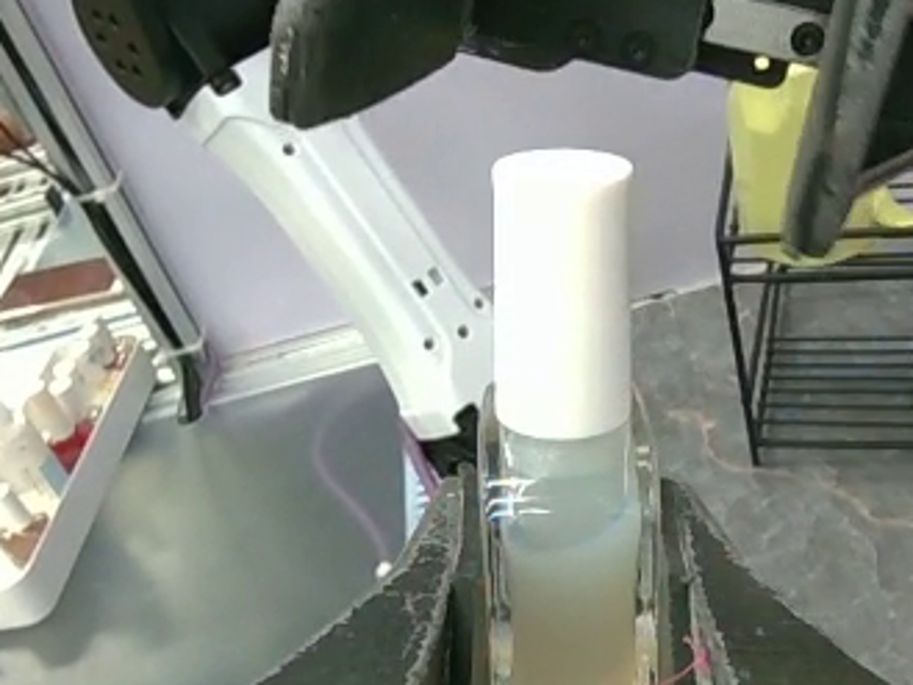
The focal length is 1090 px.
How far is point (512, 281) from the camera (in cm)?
11.9
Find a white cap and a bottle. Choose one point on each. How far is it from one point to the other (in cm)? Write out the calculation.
White cap: pixel (561, 328), depth: about 12.0 cm
Bottle: pixel (567, 481), depth: about 12.5 cm
Difference across the image: about 1.7 cm
Depth difference = 12.5 - 12.0 = 0.5 cm
Straight-line distance = sqrt(difference across the image^2 + depth difference^2) = sqrt(1.7^2 + 0.5^2) = 1.8 cm
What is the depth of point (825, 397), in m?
0.705
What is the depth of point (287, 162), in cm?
48.7
